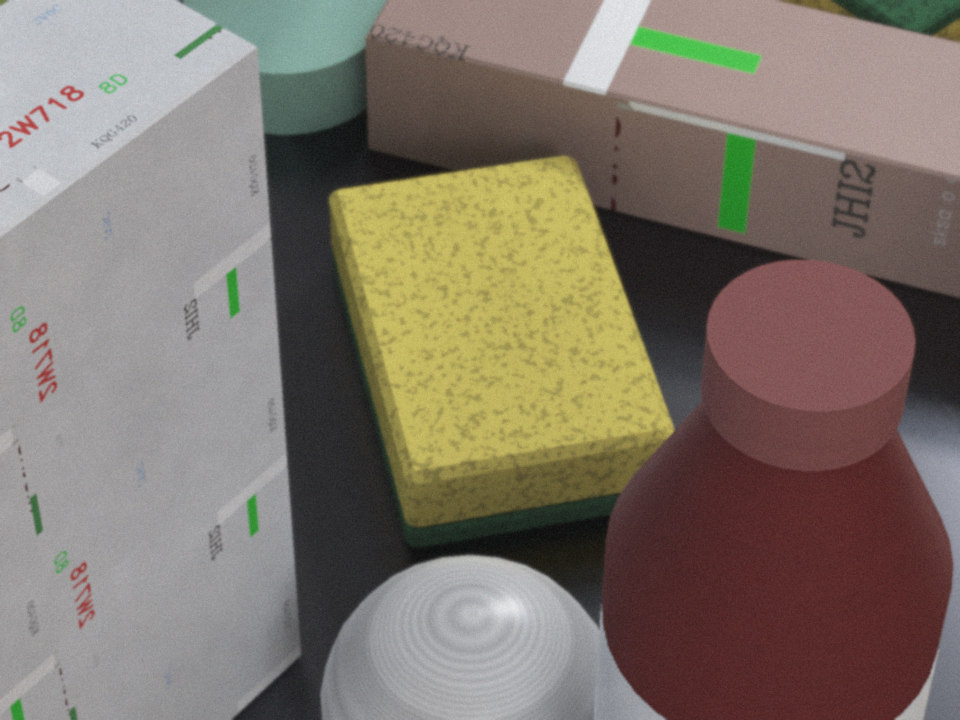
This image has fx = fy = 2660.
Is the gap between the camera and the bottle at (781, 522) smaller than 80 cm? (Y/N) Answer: Y.
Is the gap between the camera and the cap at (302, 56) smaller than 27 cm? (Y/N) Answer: N.
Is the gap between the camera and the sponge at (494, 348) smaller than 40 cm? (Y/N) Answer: N.
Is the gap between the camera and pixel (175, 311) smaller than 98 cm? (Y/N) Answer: Y.
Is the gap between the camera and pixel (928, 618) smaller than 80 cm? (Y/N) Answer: Y.
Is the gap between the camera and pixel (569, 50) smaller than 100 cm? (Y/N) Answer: Y.
